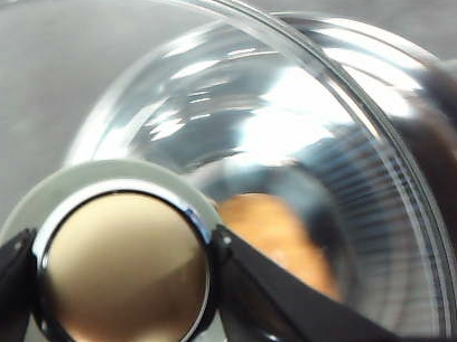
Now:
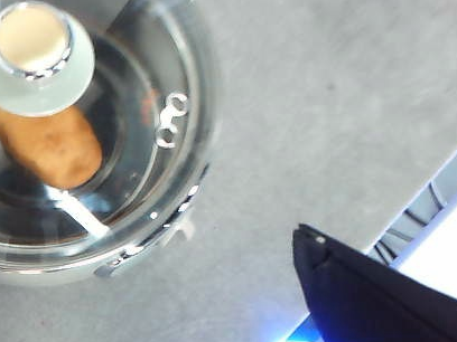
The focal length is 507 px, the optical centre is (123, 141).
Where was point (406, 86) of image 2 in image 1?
out of view
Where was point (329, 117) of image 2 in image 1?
out of view
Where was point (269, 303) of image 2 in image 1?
out of view
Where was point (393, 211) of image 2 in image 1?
out of view
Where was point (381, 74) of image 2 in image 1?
out of view
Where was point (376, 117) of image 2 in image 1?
out of view
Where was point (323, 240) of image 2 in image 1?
on the gripper
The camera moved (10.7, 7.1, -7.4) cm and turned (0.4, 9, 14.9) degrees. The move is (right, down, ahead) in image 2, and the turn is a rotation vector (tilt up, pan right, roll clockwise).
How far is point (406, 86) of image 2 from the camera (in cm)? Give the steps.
Match in image 1: out of view, so can't triangulate
Depth ≈ 51.6 cm
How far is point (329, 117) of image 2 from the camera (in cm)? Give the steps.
Match in image 1: out of view, so can't triangulate
Depth ≈ 49.8 cm
